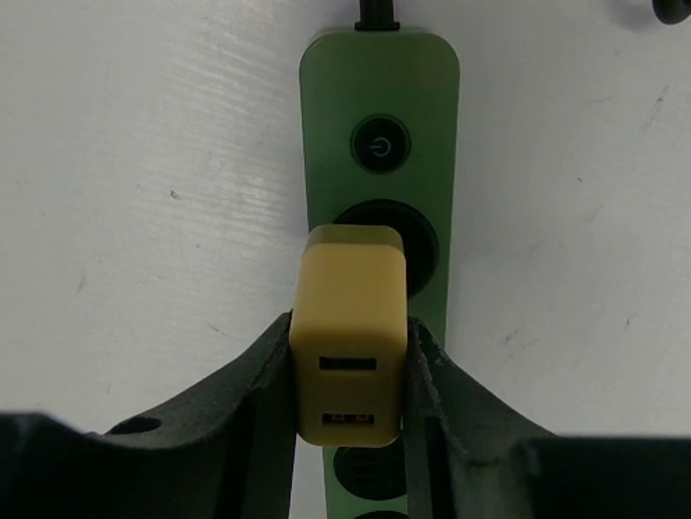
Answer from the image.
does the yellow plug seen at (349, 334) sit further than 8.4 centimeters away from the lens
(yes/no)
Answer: Yes
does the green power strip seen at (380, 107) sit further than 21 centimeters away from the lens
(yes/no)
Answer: No
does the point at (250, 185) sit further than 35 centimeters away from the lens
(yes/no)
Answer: No
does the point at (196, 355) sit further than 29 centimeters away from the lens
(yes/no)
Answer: No
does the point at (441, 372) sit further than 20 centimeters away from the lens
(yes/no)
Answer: No
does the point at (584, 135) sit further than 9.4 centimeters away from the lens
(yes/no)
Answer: Yes
